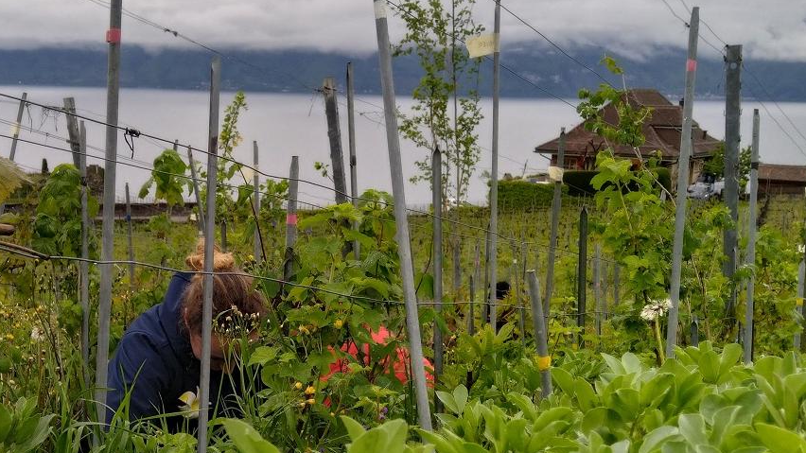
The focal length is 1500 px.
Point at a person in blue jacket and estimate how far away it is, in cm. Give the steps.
Location: (179, 346)
Endpoints: (109, 421), (240, 271)
Size in the image = sqrt((240 - 109)^2 + (421 - 271)^2) = 199 px
Actual size: about 55.1 cm
Depth = focal length * actual size / size in the image = 1500 * 55.1 / 199 = 415.3 cm
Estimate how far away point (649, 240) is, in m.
5.57
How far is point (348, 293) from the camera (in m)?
3.73
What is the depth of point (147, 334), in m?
4.16
